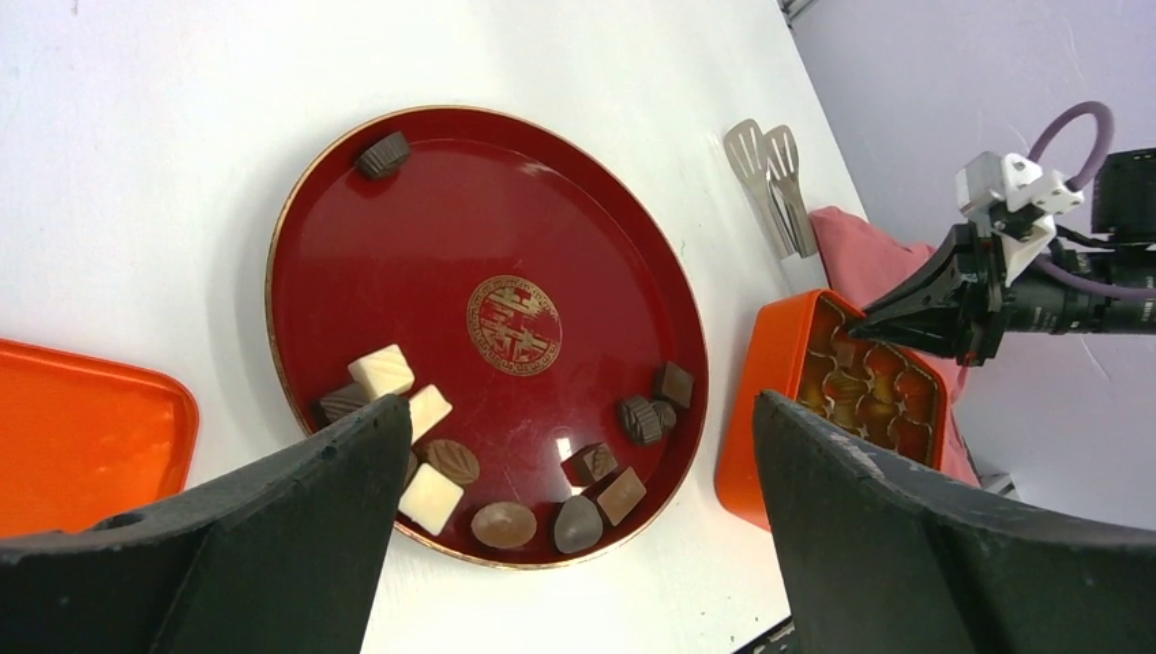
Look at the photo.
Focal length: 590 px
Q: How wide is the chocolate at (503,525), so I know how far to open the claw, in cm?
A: approx. 2.4 centimeters
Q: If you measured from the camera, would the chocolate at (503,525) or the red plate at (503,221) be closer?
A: the chocolate
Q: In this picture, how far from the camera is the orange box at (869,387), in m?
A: approx. 0.504 meters
